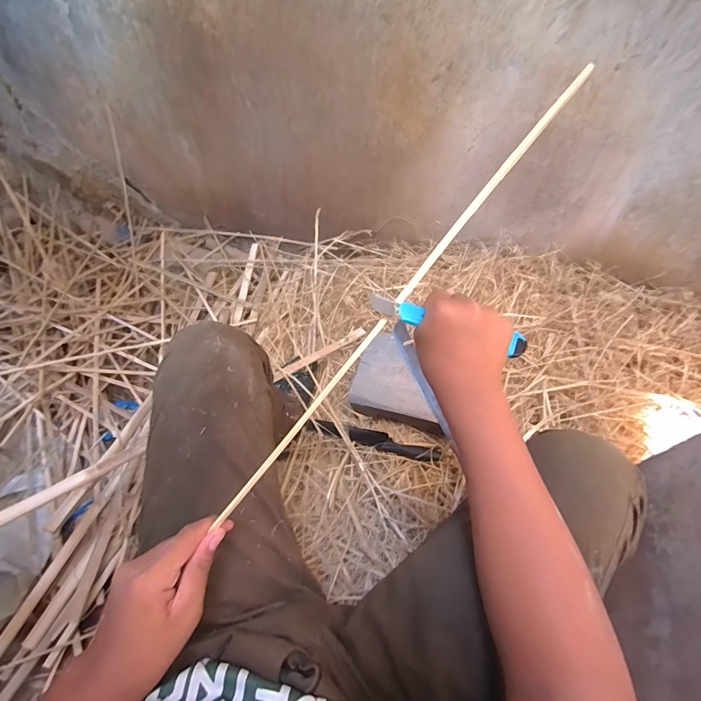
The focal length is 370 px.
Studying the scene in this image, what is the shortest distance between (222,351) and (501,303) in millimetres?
685

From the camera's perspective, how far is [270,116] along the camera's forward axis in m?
0.892

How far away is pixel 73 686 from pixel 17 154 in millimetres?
1535

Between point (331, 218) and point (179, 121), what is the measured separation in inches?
18.17

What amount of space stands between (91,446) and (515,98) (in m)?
1.132

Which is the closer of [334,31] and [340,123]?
[334,31]

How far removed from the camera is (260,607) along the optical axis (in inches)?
14.67

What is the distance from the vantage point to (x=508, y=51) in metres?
0.669

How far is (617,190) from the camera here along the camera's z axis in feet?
2.609

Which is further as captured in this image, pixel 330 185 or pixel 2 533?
pixel 330 185

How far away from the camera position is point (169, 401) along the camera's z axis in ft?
1.270

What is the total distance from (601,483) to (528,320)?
22.30 inches

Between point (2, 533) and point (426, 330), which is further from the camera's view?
point (2, 533)

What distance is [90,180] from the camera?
119.7 centimetres

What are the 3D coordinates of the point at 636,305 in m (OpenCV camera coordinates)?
(0.704, -0.110, 0.910)

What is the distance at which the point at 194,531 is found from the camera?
32.7 cm

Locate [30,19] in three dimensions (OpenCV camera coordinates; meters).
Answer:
(-0.745, -0.770, 0.861)

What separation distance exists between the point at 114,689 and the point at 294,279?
2.971 ft

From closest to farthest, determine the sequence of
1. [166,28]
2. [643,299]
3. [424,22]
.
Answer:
[424,22] → [166,28] → [643,299]

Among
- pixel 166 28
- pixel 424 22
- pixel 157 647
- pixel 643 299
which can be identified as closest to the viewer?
pixel 157 647

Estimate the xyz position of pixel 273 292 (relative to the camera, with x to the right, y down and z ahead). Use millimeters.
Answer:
(-217, -164, 1039)

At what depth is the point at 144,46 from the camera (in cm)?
83.5

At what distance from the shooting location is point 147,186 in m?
1.176
